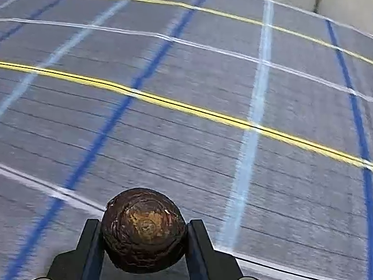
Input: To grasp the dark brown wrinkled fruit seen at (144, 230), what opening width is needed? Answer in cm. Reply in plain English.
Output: I'd estimate 3.2 centimetres.
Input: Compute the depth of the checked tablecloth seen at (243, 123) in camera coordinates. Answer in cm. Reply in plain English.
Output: It's about 22.7 centimetres away.
